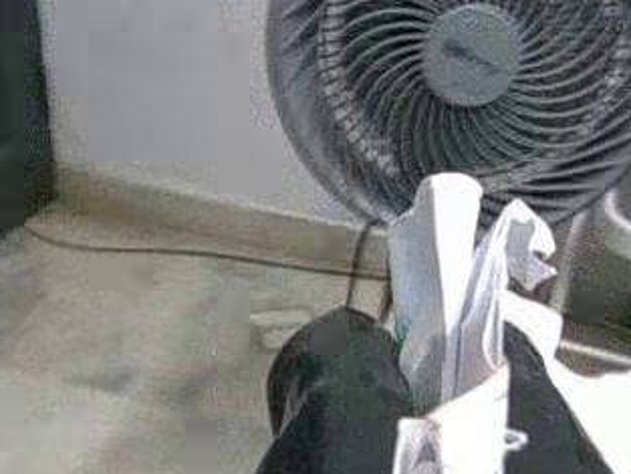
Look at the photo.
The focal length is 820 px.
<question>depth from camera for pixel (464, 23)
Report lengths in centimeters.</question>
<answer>50 cm</answer>
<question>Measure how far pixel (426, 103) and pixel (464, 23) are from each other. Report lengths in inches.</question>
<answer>2 in</answer>
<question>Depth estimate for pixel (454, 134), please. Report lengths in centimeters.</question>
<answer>53 cm</answer>
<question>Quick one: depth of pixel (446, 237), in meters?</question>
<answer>0.08 m</answer>
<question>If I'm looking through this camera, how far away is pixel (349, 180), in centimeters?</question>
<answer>56 cm</answer>
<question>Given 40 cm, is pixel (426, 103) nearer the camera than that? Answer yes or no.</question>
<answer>no</answer>
